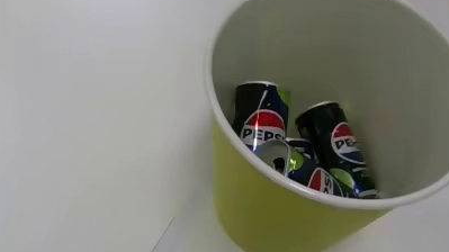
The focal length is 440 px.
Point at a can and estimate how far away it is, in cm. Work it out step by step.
Location: (258, 111)
Opposite edges: (235, 113), (287, 118)
Span in pixels = √((287 − 235)² + (118 − 113)²) = 52 px
Actual span ≈ 4.6 cm
Depth = focal length × actual span / span in pixels = 440 × 4.6 / 52 = 38.9 cm
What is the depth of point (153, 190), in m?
0.506
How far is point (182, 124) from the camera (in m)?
0.546
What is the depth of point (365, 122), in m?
0.443
